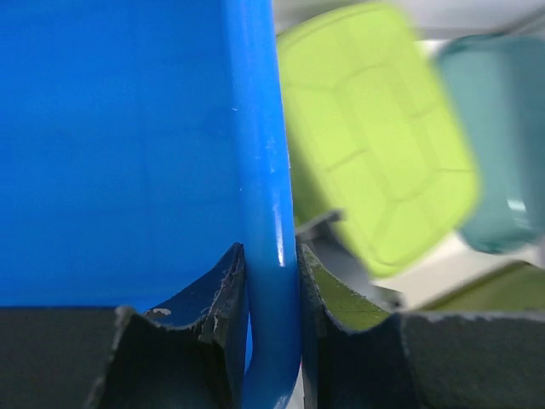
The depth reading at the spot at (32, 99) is 191 mm.
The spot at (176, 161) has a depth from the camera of 173 mm.
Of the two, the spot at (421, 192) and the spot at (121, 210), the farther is the spot at (421, 192).
